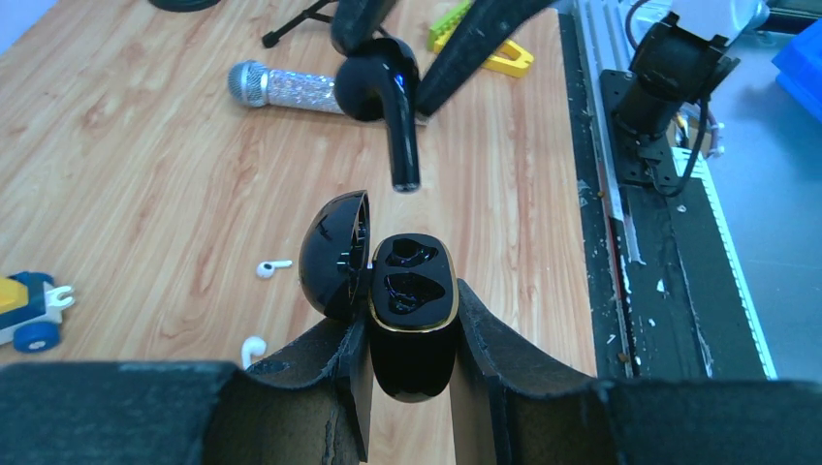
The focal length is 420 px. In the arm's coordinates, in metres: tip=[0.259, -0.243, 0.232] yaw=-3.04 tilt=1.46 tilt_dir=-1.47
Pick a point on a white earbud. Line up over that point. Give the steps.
White earbud: pixel (255, 346)
Where the gripper would land: (414, 285)
Error right in the picture ≈ -0.124 m
Error up in the picture ≈ 0.042 m (as if seen from straight overhead; perspective puts the point's pixel below the landing spot)
Picture right, in the arm's axes = (cos(yaw), sin(yaw)) = (cos(-3.04), sin(-3.04)) = (-0.995, -0.101)
Picture up, in the arm's axes = (-sin(yaw), cos(yaw)) = (0.101, -0.995)
Move = error right * picture right + error up * picture up = -0.124 * (-0.995, -0.101) + 0.042 * (0.101, -0.995) = (0.128, -0.029) m
Target = tip + move = (0.259, -0.243) + (0.128, -0.029) = (0.387, -0.272) m
Length of the move = sqrt(0.128^2 + (-0.029)^2) = 0.131 m
Lined up already (within 0.02 m)? 0.131 >= 0.02, so no
